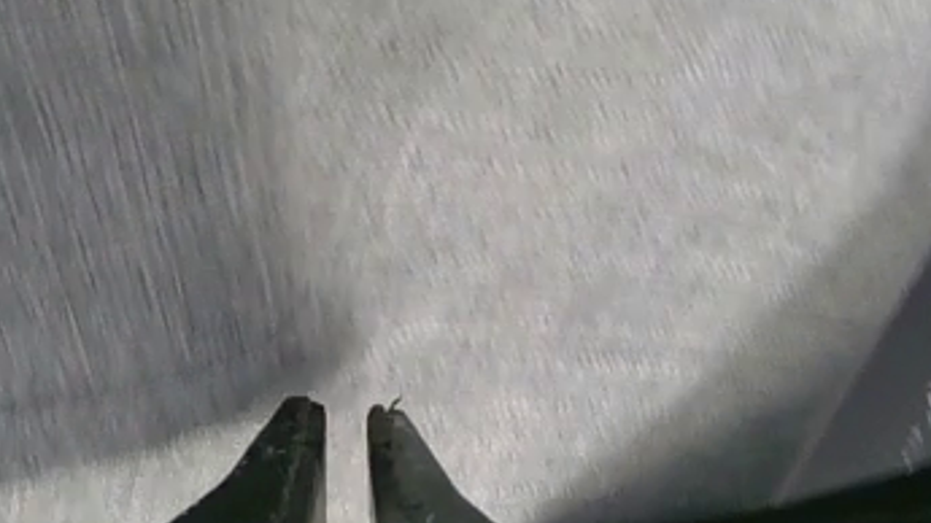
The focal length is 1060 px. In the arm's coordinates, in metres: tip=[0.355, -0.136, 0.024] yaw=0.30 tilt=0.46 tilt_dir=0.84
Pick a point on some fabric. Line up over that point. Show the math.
Fabric: pixel (52, 52)
Going straight down, the gripper lands at: (323, 379)
Error right in the image ~ -0.031 m
Error up in the image ~ 0.057 m
Image right, in the arm's axes = (cos(yaw), sin(yaw)) = (cos(0.30), sin(0.30)) = (0.955, 0.296)
Image up, in the arm's axes = (-sin(yaw), cos(yaw)) = (-0.296, 0.955)
Move = error right * image right + error up * image up = -0.031 * (0.955, 0.296) + 0.057 * (-0.296, 0.955) = (-0.046, 0.045) m
Goal = tip + move = (0.355, -0.136) + (-0.046, 0.045) = (0.309, -0.091) m
Length of the move = sqrt((-0.046)**2 + 0.045**2) = 0.064 m
Lined up to begin with (within 0.02 m)? 0.064 >= 0.02, so no
